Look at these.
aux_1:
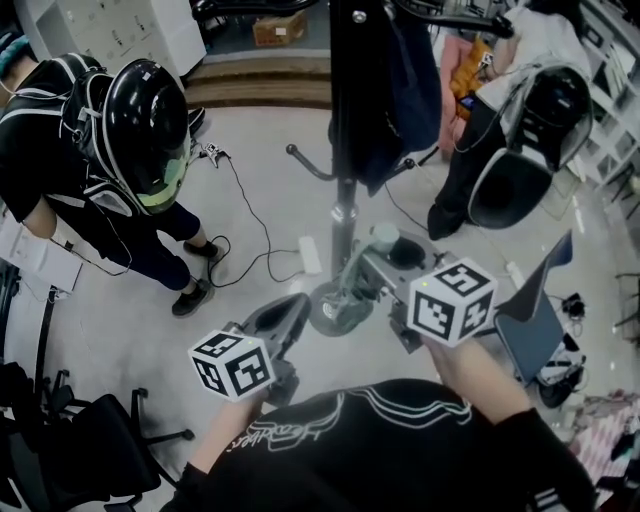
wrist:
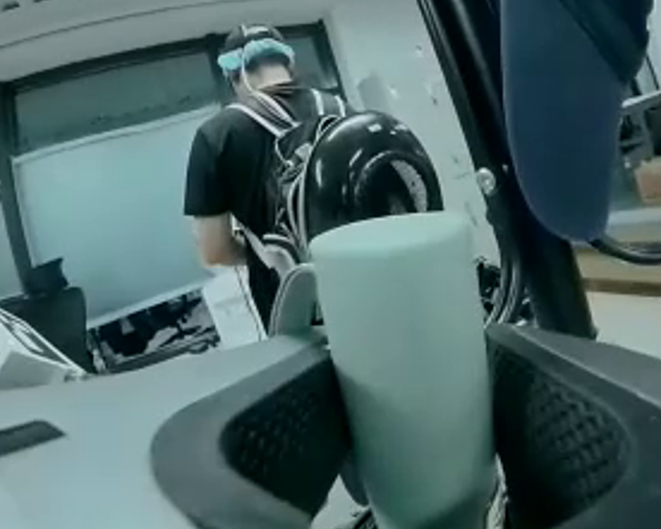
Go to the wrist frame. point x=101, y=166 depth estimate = 2.5 m
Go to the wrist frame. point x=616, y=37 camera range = 0.1 m
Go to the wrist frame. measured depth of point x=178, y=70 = 2.6 m
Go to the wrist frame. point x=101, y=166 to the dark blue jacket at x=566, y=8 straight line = 3.1 m
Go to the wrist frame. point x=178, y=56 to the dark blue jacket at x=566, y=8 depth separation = 2.5 m
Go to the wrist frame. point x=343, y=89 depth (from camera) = 2.8 m
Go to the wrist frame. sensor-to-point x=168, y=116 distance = 2.6 m
